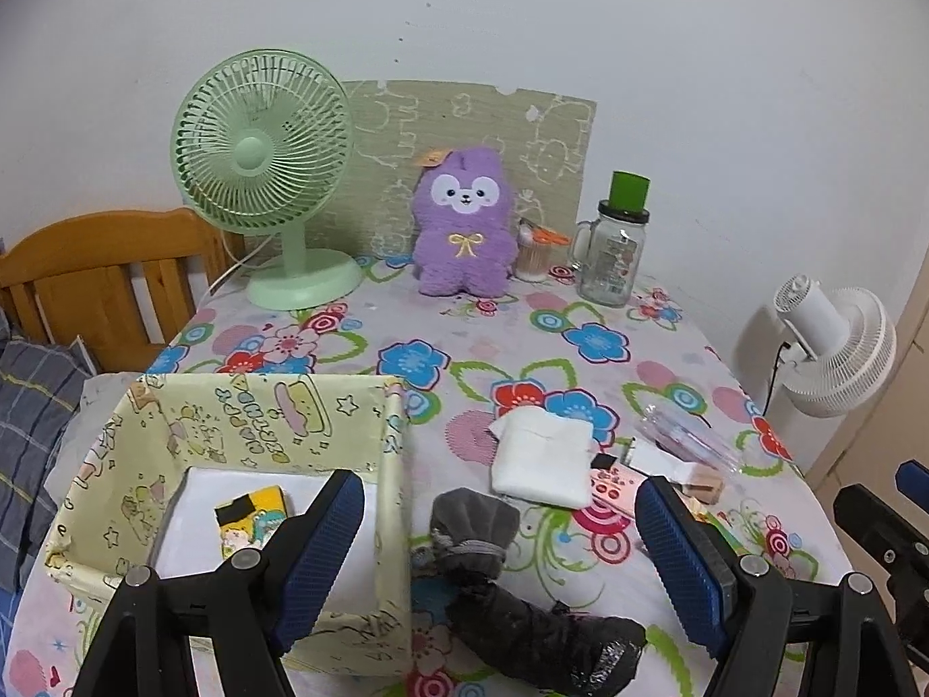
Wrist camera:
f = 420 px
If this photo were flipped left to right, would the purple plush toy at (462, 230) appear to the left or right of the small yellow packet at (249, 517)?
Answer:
left
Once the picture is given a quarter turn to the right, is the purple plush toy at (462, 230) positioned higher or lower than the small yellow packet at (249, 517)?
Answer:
lower
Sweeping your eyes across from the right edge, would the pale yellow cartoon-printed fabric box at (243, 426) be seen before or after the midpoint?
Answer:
after
